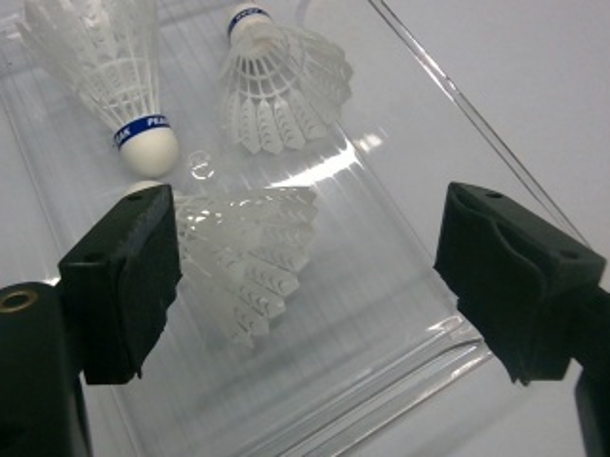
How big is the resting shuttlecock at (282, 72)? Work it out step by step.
Physical size ≈ 6.2 cm
Endpoints: (247, 147), (302, 30)
Size in the image = √((302 − 247)² + (147 − 30)²) = 129 px
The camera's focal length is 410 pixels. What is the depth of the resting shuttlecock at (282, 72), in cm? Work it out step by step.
Depth = focal length × physical size / size in the image = 410 × 6.2 / 129 = 19.7 cm
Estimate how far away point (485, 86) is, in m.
0.246
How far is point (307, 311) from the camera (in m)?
0.185
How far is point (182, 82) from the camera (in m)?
0.226
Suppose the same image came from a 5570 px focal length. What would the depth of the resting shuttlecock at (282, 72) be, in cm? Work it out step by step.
Depth = focal length × physical size / size in the image = 5570 × 6.2 / 129 = 267.7 cm
